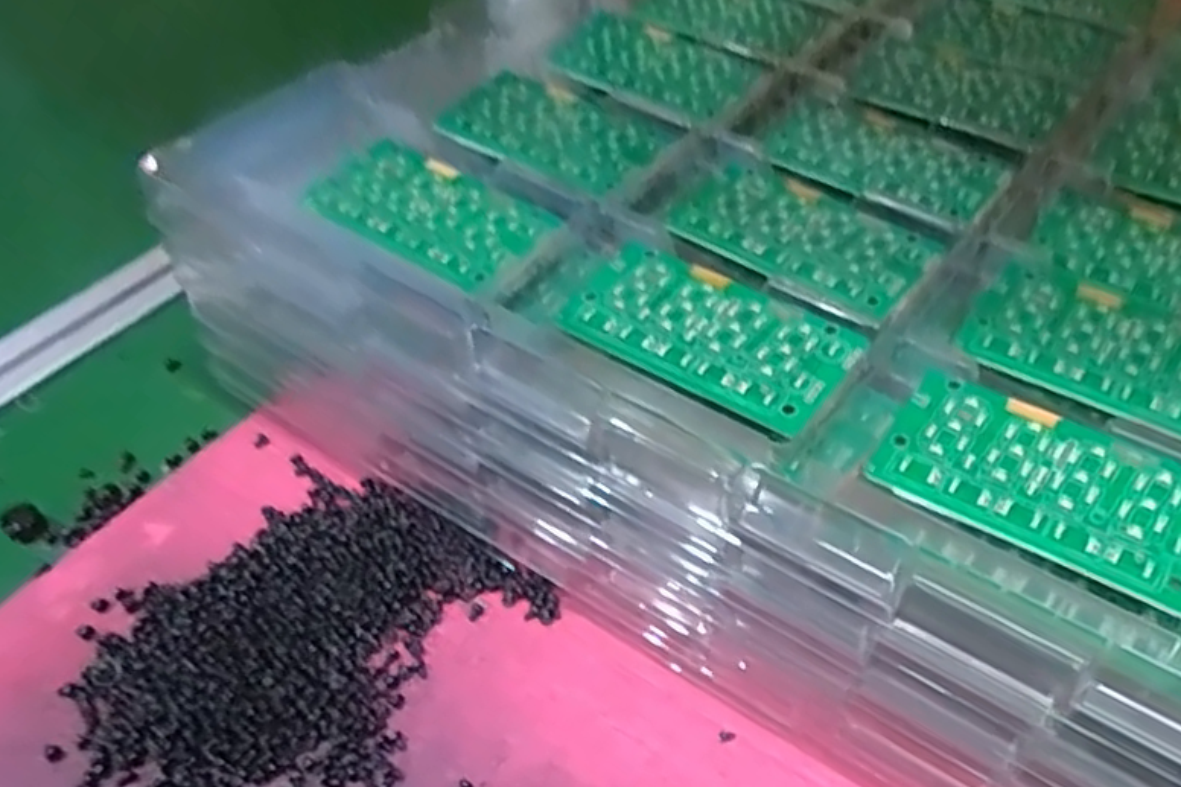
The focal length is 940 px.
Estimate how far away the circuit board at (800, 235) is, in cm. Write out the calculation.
Opposite edges: (687, 189), (910, 288)
Real span ≈ 8.9 cm
Apparent span = √((910 - 687)² + (288 - 189)²) = 244 px
Distance from the camera = focal length × real span / apparent span = 940 × 8.9 / 244 = 34.3 cm
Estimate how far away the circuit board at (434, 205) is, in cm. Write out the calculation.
Opposite edges: (308, 192), (559, 224)
Real span ≈ 9.1 cm
Apparent span = √((559 - 308)² + (224 - 192)²) = 253 px
Distance from the camera = focal length × real span / apparent span = 940 × 9.1 / 253 = 33.8 cm
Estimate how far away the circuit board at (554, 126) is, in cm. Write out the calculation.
Opposite edges: (437, 119), (673, 140)
Real span ≈ 9.6 cm
Apparent span = √((673 - 437)² + (140 - 119)²) = 237 px
Distance from the camera = focal length × real span / apparent span = 940 × 9.6 / 237 = 38.1 cm
